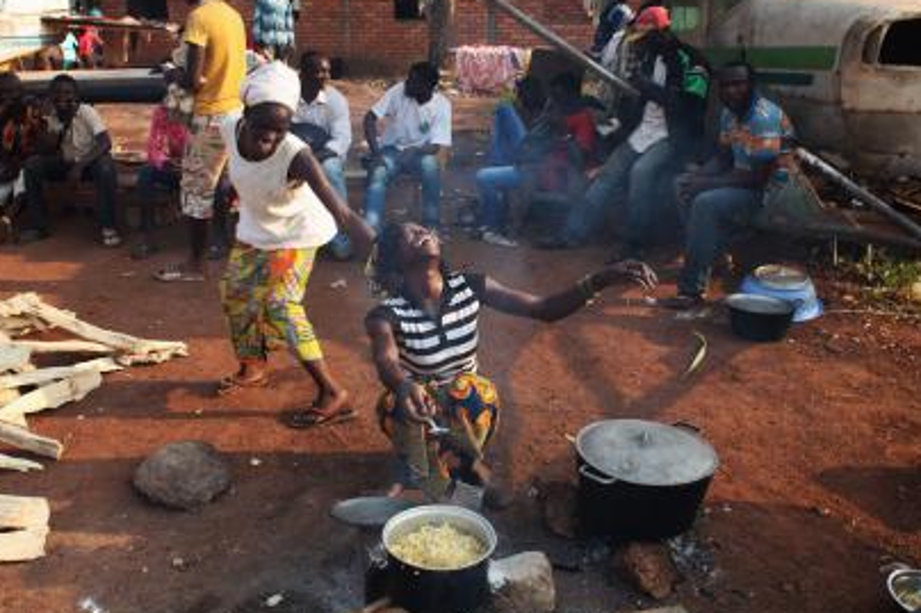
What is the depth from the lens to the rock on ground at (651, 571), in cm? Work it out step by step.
Edges: (620, 569), (677, 569)
True span parallel to the image plane: about 21.1 cm
Apparent span = 677 - 620 = 57 px
Focal length: about 830 px
Distance = focal length * true span / apparent span = 830 * 21.1 / 57 = 307.2 cm
